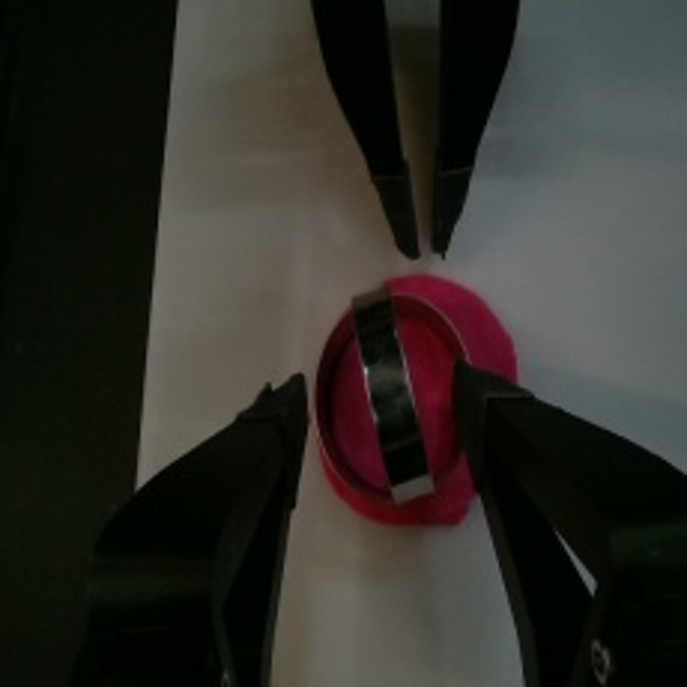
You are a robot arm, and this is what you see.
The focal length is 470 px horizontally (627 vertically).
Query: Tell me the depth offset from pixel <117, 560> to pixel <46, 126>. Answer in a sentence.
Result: Relative to pixel <117, 560>, pixel <46, 126> is further back by 15.7 cm.
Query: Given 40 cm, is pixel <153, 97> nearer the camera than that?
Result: Yep.
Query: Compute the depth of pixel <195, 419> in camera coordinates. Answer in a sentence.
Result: Pixel <195, 419> has a depth from the camera of 20.4 cm.
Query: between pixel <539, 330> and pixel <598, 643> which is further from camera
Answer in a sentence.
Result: Comparing how far pixel <539, 330> and pixel <598, 643> are from the camera, the farther is pixel <539, 330>.
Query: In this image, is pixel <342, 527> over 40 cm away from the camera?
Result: Nope.
